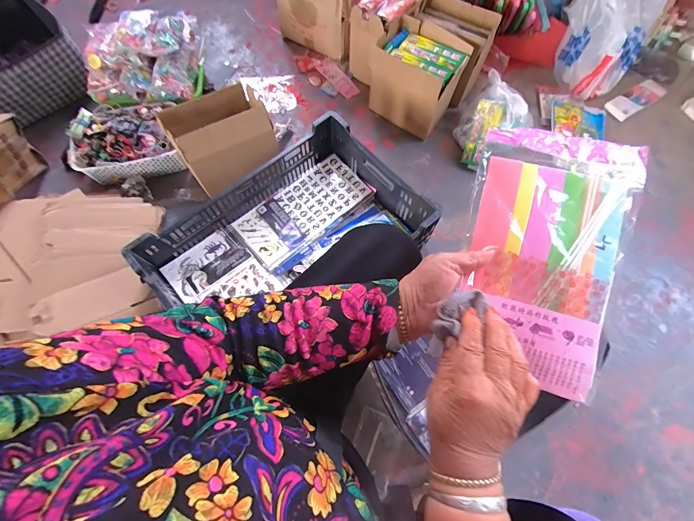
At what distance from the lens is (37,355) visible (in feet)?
0.608

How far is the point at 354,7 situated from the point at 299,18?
216 mm

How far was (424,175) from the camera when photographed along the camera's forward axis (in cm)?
98.9

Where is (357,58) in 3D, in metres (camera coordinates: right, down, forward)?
(0.033, -0.666, 1.101)

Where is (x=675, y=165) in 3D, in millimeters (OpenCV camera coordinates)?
(1010, -291, 1027)

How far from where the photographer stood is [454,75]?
0.890 meters

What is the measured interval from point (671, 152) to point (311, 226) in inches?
45.03

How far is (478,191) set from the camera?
0.376 m

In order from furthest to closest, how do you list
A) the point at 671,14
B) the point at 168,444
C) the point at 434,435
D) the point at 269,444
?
1. the point at 671,14
2. the point at 434,435
3. the point at 269,444
4. the point at 168,444

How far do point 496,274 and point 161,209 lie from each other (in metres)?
0.898

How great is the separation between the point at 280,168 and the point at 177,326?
2.115 ft

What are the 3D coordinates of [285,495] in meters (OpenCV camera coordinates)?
(-0.040, 0.154, 0.219)

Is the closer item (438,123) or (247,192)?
(247,192)

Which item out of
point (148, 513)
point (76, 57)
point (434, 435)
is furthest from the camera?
point (76, 57)

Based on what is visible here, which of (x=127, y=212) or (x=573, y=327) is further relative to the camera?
(x=127, y=212)

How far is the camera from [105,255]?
2.741 feet

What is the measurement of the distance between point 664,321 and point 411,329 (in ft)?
3.031

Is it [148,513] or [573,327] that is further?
[573,327]

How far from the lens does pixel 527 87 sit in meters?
1.157

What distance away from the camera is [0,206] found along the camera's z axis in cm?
90.9

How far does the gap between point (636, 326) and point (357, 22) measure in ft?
3.712

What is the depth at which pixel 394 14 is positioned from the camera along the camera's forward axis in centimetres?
92.7

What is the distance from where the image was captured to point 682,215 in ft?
3.198
